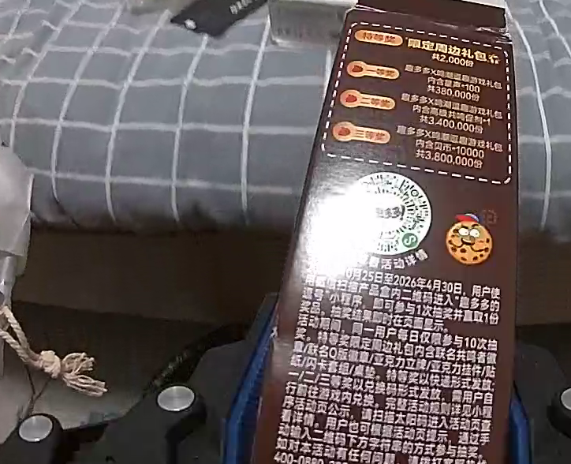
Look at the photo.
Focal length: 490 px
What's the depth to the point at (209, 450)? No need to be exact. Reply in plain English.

The estimated depth of the point at (209, 450) from the camera is 7 centimeters.

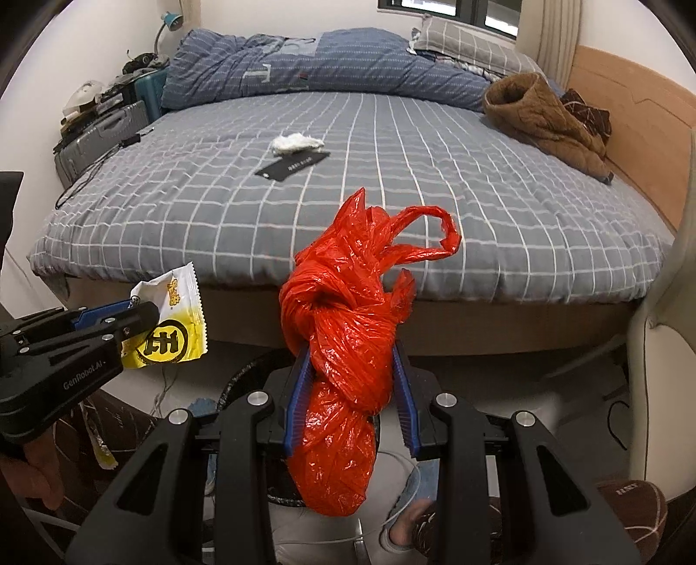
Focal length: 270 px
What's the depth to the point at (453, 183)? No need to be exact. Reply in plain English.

The estimated depth of the point at (453, 183) from the camera is 36 centimeters.

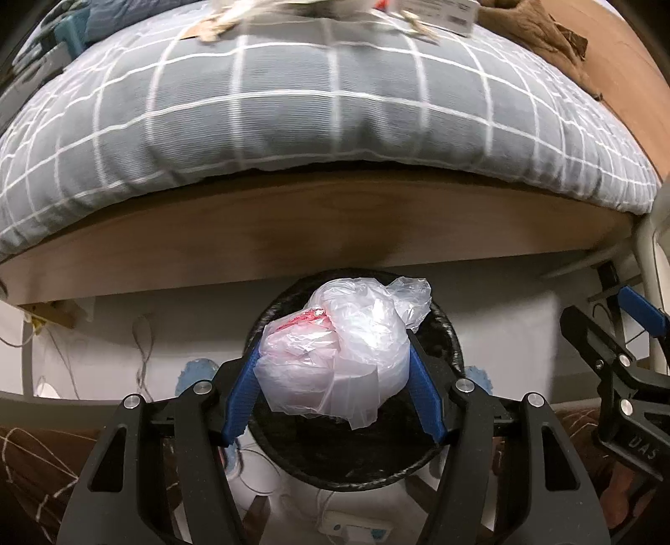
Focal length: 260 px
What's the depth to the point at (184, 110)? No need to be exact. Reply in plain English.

The estimated depth of the point at (184, 110) from the camera is 9 centimeters.

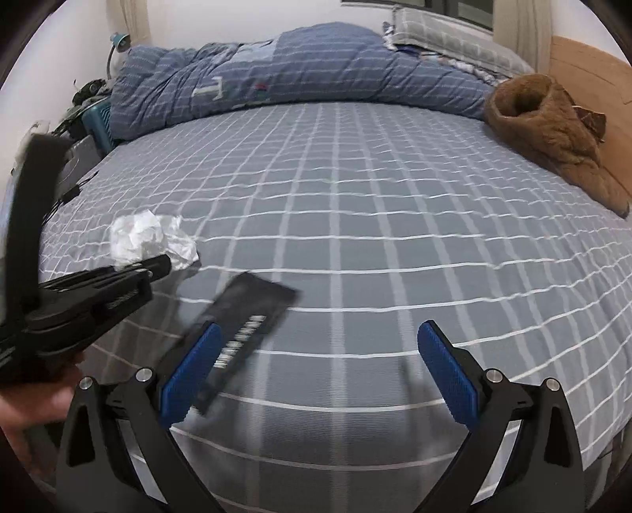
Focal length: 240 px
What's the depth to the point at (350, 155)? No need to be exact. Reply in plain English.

The estimated depth of the point at (350, 155) from the camera is 36 centimeters.

